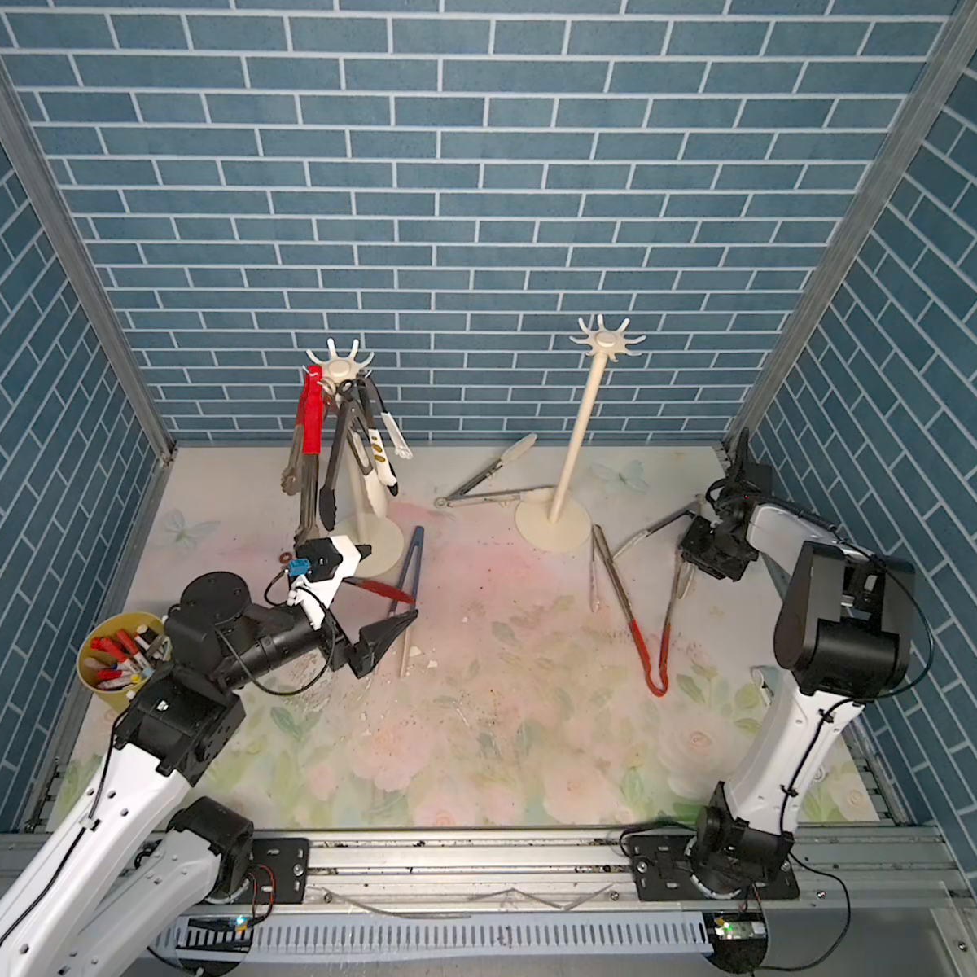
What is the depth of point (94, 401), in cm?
101.9
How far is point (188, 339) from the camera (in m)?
1.08
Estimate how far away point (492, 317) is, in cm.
104.1
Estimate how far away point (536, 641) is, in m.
0.96
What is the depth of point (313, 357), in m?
0.77
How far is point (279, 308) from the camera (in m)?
1.03
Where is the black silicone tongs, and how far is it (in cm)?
(356, 400), 75.9 cm
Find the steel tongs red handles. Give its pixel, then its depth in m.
(605, 549), 1.057 m
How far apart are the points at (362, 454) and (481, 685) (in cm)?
39.5
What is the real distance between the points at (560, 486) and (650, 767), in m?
0.45
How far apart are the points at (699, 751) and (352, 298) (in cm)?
88.4
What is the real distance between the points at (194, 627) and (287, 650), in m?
0.11
